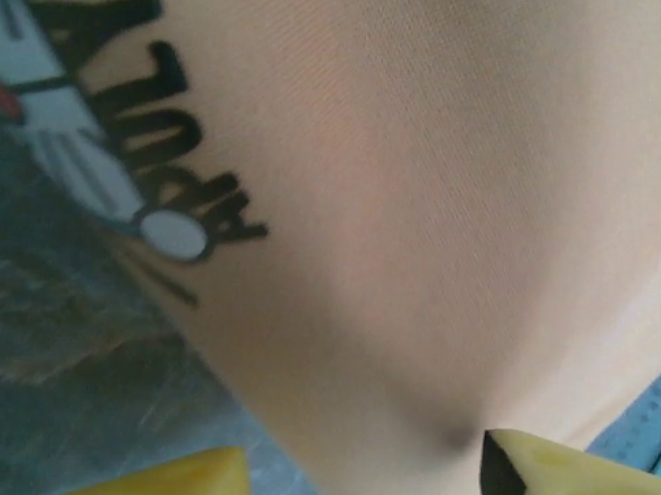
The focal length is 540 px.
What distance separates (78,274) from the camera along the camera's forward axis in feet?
0.25

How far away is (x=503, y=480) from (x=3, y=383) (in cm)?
7.5

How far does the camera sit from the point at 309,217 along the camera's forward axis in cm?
8.2

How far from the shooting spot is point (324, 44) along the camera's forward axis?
0.07 m

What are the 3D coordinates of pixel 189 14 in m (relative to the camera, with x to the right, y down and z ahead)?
(-0.016, -0.027, 0.064)

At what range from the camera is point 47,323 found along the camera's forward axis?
0.251ft

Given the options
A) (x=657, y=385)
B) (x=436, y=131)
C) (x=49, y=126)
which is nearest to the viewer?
(x=49, y=126)

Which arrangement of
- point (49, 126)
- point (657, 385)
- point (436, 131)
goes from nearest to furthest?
point (49, 126) < point (436, 131) < point (657, 385)

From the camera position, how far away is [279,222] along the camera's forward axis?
8.1cm

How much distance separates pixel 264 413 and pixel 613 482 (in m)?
0.06

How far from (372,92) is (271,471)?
89 millimetres

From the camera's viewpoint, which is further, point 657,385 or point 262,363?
point 657,385

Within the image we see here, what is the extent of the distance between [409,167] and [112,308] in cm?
5.0

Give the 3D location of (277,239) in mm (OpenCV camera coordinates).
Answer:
(-8, -1, 82)

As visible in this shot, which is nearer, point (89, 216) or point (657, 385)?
point (89, 216)

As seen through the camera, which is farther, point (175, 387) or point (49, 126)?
point (175, 387)

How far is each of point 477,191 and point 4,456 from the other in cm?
8.6

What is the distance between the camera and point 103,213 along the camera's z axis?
0.07 metres

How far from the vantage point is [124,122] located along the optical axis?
67 mm

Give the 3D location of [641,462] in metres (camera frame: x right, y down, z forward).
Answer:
(0.249, 0.173, 0.410)

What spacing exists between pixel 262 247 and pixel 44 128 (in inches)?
1.27

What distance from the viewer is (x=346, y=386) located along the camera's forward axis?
10.2cm

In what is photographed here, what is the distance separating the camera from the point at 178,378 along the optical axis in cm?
9.5
